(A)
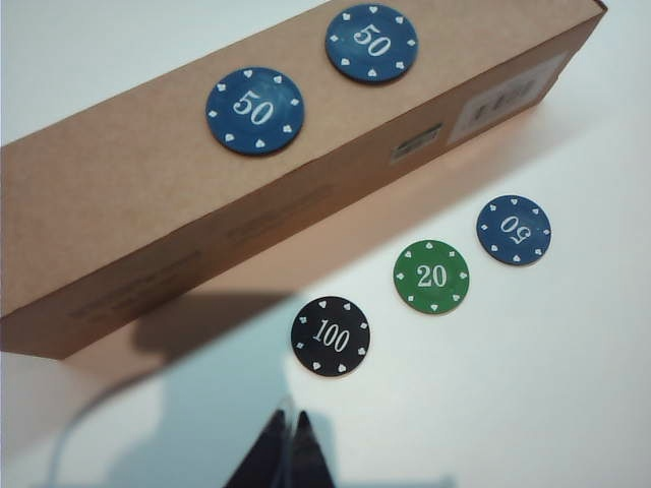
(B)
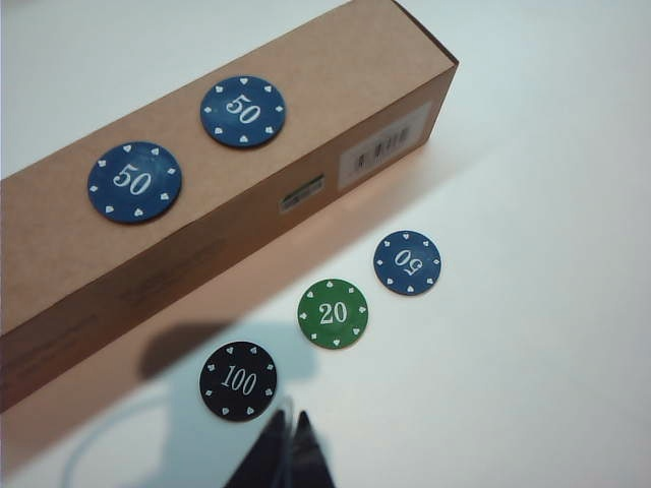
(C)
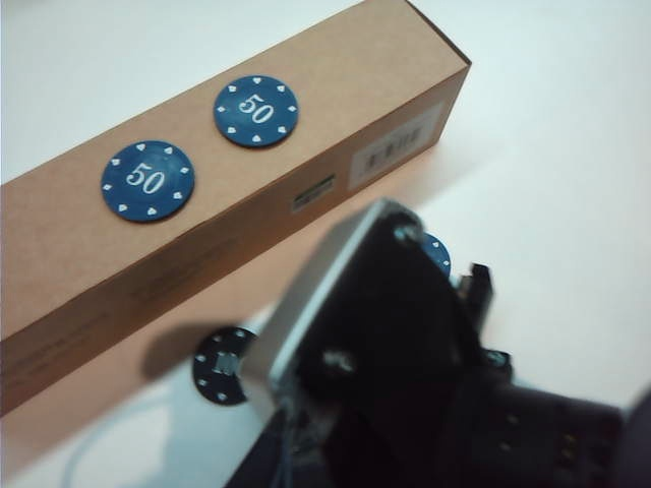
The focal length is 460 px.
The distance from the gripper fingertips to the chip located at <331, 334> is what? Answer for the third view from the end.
13.2 centimeters.
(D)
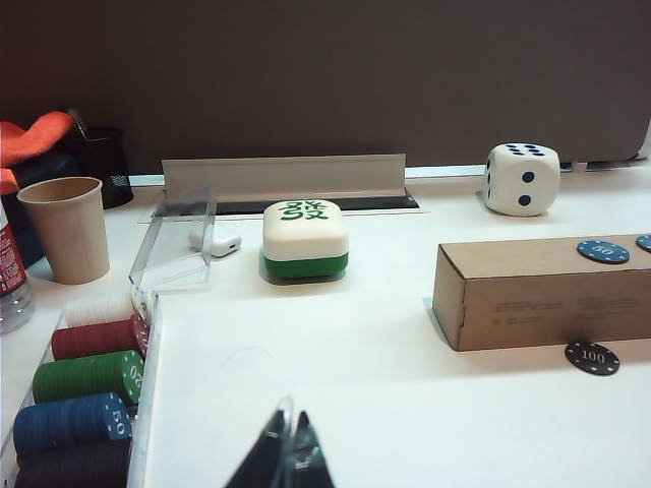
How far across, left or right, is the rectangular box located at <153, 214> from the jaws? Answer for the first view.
Maybe 5.9 centimeters left.
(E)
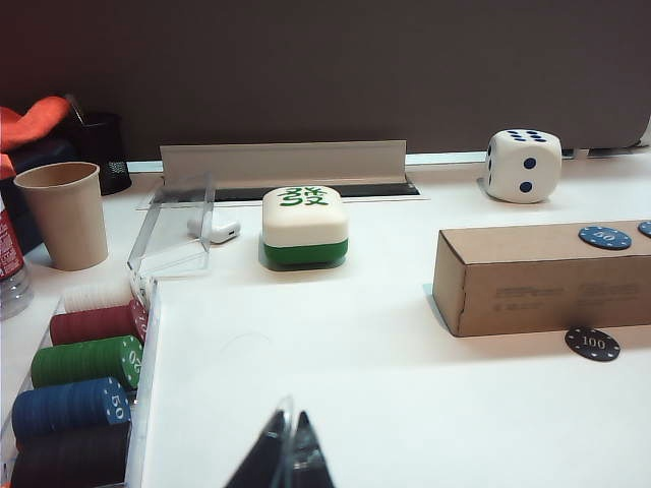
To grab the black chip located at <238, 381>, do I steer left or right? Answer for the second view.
It's left for the black chip located at <238, 381>.
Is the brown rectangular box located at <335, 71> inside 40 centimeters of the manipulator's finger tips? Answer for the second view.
yes
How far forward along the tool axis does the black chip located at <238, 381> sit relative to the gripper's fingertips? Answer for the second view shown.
Looks like 11.0 centimeters.
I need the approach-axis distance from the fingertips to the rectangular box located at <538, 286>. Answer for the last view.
Looks like 23.8 centimeters.
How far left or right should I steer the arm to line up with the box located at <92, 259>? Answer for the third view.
9.0 centimeters left, more or less.
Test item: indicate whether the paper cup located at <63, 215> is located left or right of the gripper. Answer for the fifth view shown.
The paper cup located at <63, 215>? left.
